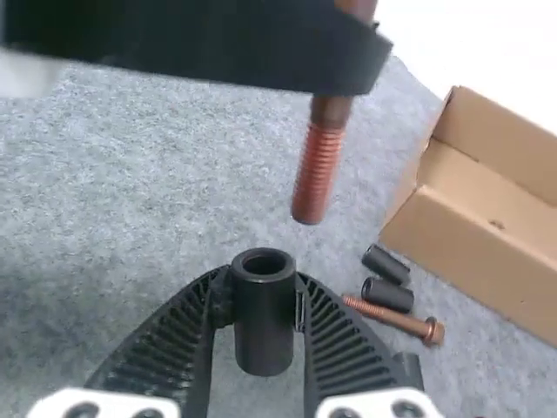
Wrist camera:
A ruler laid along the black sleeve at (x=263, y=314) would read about 4.2 centimeters.
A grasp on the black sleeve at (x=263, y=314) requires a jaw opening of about 1.9 centimeters.
